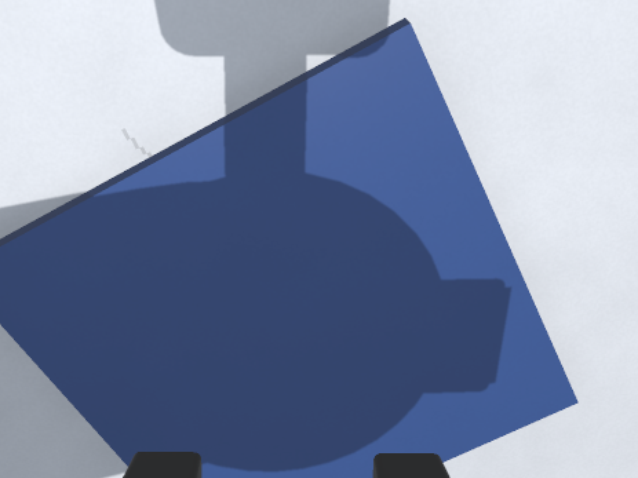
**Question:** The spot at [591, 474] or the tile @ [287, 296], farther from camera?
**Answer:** The spot at [591, 474], it's more distant.

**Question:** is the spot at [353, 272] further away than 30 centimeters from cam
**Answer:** nope

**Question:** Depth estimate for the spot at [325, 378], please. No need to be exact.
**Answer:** 17 centimeters from the camera.

